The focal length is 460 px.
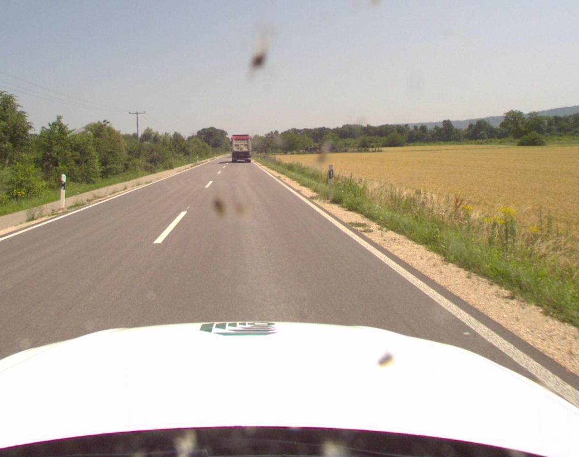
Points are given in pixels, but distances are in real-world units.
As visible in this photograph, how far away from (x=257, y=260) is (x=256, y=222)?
11.4 feet

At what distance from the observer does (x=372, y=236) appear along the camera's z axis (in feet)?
28.6

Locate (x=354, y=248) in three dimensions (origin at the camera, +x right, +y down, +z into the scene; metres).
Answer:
(0.94, 0.26, 7.42)

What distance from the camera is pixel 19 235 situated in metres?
9.05

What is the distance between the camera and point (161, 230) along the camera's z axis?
897 cm

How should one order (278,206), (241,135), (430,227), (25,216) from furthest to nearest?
1. (241,135)
2. (25,216)
3. (278,206)
4. (430,227)

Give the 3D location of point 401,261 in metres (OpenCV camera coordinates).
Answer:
(1.47, 0.41, 6.62)

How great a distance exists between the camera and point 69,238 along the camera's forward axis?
27.9 ft

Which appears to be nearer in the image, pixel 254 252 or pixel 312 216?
pixel 254 252

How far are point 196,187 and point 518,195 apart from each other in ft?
43.0

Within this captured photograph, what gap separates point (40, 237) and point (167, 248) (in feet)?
10.5

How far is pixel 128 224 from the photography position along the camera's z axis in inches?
393

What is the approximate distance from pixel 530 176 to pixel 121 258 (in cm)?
2823

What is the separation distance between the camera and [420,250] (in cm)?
770

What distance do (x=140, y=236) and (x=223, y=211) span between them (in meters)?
3.69

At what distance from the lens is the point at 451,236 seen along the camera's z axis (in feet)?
26.5

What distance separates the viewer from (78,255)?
6.89 metres

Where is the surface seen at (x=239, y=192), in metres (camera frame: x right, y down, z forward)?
(-1.95, -1.34, 17.05)

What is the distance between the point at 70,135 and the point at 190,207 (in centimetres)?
1890

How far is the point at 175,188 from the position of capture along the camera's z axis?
1985cm

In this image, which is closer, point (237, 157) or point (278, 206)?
point (278, 206)

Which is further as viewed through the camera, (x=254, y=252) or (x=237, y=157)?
(x=237, y=157)

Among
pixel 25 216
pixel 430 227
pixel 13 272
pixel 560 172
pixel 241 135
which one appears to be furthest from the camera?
pixel 241 135
